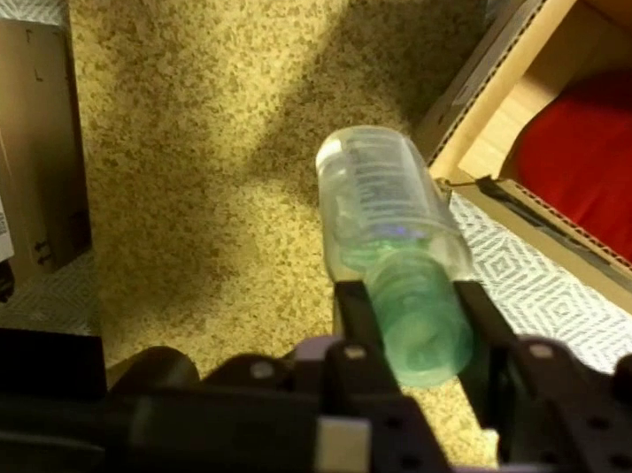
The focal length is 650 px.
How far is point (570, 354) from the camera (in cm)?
12.8
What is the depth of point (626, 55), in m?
0.511
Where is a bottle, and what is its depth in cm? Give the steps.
Pixel: (397, 248)
Endpoints: (343, 280), (456, 223)
Apparent size = sqrt((456 - 343)**2 + (280 - 223)**2) = 127 px
Actual size ~ 3.6 cm
Depth = focal length * actual size / apparent size = 650 * 3.6 / 127 = 18.4 cm
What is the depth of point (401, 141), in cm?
22.5
